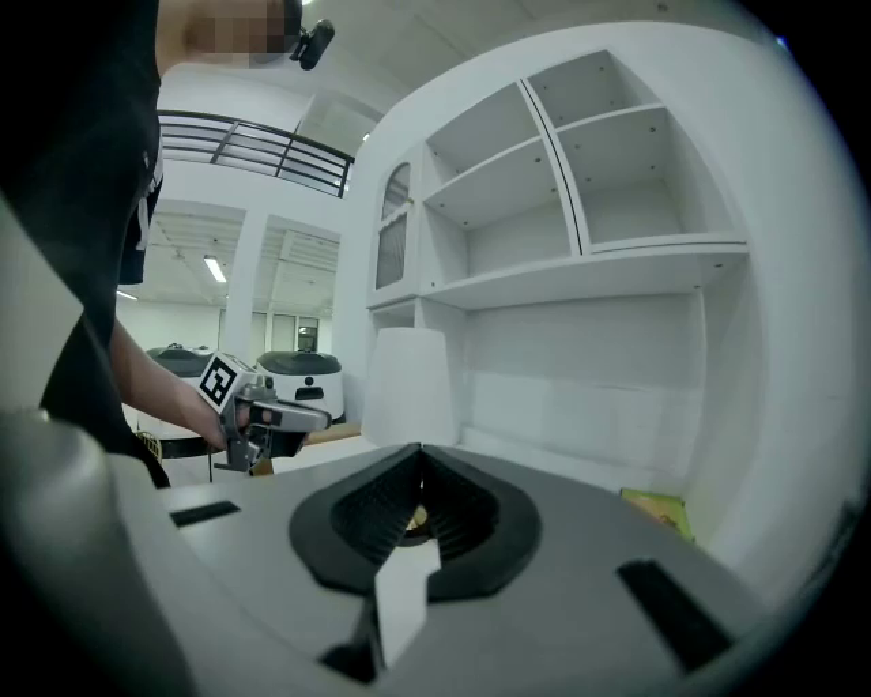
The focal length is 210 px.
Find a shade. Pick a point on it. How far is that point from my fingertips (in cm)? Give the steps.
Where the fingertips would meet: at (419, 442), depth ≈ 10.7 cm
Shade: at (410, 385), depth ≈ 28.4 cm
Forward = object depth - fingertip depth = 28.4 - 10.7 = 17.7 cm
Right of the fingertips ≈ -2.4 cm
Down from the fingertips ≈ 0.3 cm
Distance = √(forward² + right² + down²) = √(17.7² + (-2.4)² + 0.3²) = 17.9 cm
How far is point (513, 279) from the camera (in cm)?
39.9
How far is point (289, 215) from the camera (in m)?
1.58
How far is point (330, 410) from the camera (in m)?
1.13
